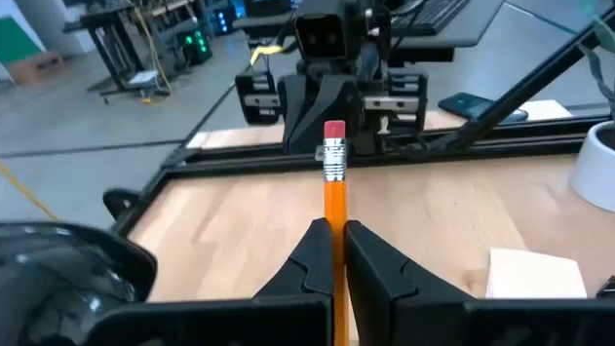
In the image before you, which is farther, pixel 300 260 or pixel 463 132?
pixel 463 132

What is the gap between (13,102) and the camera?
460.1 cm

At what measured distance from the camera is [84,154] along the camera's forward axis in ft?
9.294

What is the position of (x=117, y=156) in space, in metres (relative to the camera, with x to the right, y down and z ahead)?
(-1.636, -0.143, 2.704)

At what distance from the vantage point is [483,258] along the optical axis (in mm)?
344

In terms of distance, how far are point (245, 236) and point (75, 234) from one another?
28.3cm

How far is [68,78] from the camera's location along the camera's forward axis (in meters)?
5.135

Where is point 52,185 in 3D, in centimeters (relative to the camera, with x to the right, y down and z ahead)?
(-200.5, 9.9, 245.7)

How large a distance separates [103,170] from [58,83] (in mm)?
3733

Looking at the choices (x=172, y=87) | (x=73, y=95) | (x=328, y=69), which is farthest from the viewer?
(x=73, y=95)

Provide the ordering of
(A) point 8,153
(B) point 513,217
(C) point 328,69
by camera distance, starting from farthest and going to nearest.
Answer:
(A) point 8,153 > (B) point 513,217 > (C) point 328,69

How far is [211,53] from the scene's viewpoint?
5.048 m

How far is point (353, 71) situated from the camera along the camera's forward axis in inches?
11.44

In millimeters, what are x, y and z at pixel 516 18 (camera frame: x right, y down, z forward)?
(2546, -1893, 3820)

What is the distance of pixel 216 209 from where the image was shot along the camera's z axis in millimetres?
496

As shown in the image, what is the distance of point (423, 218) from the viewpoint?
406mm

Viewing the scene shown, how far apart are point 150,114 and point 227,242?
3410mm

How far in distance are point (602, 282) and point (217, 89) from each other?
3750mm

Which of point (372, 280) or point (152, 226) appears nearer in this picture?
point (372, 280)

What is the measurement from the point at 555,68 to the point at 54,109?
5186 mm

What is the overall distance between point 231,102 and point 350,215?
3020 mm

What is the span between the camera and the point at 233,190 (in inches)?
20.77

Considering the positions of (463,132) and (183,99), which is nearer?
(463,132)
